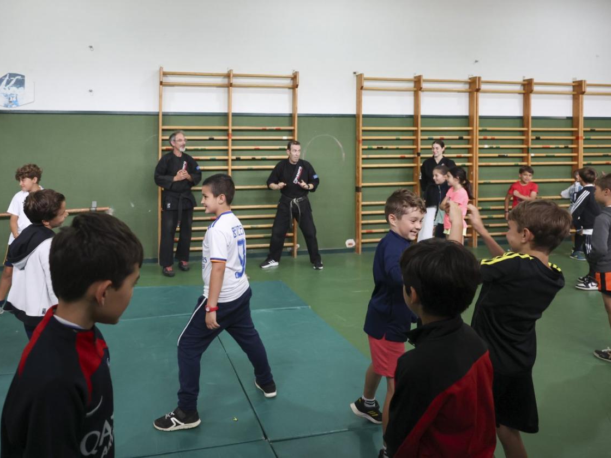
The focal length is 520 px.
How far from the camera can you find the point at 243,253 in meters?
3.19

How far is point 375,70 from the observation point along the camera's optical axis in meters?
8.51

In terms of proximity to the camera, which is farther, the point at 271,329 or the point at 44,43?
the point at 44,43

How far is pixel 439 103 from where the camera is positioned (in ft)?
28.9

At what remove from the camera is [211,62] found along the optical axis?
7.81 meters

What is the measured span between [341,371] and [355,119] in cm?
555

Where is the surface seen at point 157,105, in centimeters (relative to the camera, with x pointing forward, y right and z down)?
(767, -221, -184)

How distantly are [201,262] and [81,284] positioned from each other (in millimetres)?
6675

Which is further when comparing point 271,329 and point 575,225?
point 575,225

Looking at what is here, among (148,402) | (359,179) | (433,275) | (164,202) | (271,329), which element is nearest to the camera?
(433,275)

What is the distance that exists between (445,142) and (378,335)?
6853 millimetres

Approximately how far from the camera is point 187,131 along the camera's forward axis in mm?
7819

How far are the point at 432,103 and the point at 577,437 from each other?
268 inches

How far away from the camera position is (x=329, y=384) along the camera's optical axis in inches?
140

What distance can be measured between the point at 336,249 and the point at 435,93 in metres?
3.14

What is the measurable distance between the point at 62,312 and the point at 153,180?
674 centimetres

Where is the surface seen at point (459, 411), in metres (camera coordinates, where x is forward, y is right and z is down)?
(1.48, 0.44, 0.52)

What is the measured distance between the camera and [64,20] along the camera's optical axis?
7.28 m

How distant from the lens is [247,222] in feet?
26.9

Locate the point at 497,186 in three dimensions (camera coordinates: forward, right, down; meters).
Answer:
(9.18, 3.42, -0.75)

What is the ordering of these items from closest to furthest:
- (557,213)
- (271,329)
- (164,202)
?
1. (557,213)
2. (271,329)
3. (164,202)

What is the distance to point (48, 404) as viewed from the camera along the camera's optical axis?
46.2 inches

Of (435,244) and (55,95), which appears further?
(55,95)
